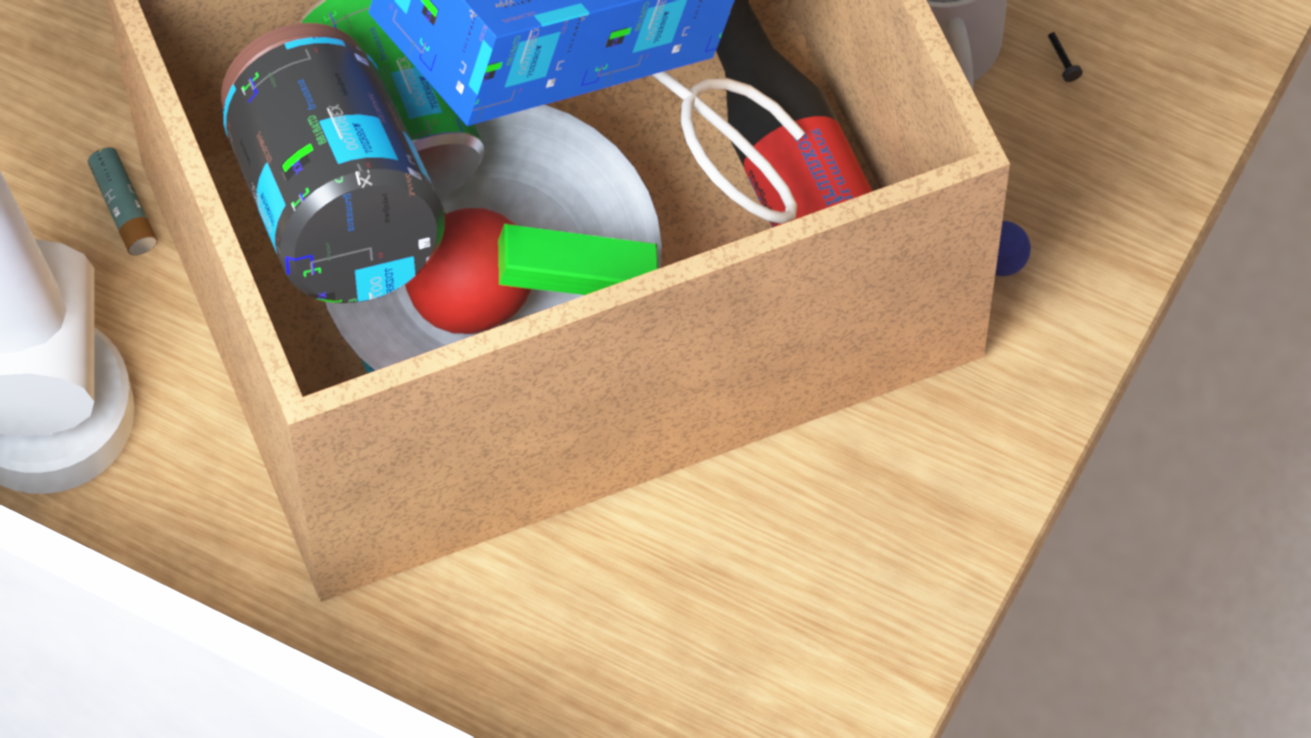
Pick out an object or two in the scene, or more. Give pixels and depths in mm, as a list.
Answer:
- block [569,259]: 2346 mm
- bolt [1069,68]: 2555 mm

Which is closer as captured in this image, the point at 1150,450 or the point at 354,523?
the point at 354,523

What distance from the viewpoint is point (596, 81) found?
7.658 ft

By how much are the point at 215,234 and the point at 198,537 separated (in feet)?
0.769

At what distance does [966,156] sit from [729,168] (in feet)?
0.821

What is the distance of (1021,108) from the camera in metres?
2.556

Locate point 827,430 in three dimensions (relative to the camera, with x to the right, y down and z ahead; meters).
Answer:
(0.097, 0.034, 2.461)

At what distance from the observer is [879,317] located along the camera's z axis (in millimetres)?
2381

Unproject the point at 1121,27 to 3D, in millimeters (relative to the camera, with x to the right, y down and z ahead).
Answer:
(275, -201, 2581)

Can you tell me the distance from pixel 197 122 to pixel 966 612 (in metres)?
0.521

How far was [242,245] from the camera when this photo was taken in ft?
8.239

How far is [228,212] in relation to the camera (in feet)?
8.272

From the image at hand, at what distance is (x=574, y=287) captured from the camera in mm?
2349

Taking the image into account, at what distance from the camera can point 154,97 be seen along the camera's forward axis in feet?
7.561

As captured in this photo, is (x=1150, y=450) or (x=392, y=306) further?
(x=1150, y=450)

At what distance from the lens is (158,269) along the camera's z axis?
8.236ft

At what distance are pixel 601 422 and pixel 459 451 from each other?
0.280 feet
